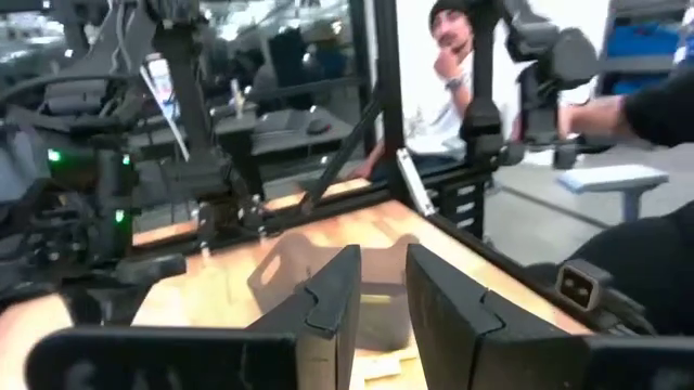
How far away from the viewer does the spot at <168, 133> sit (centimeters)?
It's about 104.4 centimeters away.
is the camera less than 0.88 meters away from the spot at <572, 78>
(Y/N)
Y
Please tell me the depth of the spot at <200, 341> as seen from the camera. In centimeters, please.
3.4 centimeters from the camera.
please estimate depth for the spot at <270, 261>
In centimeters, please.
The depth is 47.3 centimeters.
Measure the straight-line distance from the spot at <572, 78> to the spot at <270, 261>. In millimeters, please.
502 millimeters or so.
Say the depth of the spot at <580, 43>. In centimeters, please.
Around 51.1 centimeters.
